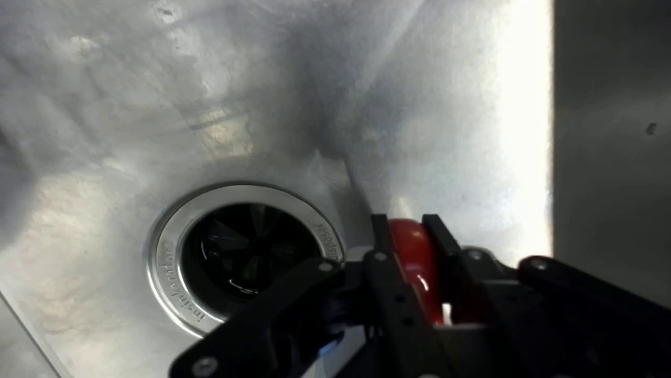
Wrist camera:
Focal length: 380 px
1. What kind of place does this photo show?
Inside a metal sink
2. Camera distance of the drain seen at 257,252? Roughly is fine. Tell me briefly.
Approximately 26 cm.
3. closer to camera: the spot at pixel 172,111 or the spot at pixel 113,280? Tell me briefly.
The spot at pixel 172,111 is closer to the camera.
4. Measure the straight-line distance from the spot at pixel 144,129 to the drain seen at 257,252. Roughly is fine. Tell me briefly.
I get 11 cm.
5. Distance of the spot at pixel 144,129 from the lens? Roughly is fine. Tell me briefly.
Maybe 19 cm.
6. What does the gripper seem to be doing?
Holding a shiny red object
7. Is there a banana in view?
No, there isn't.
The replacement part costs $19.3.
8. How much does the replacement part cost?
The replacement part costs $19.3.
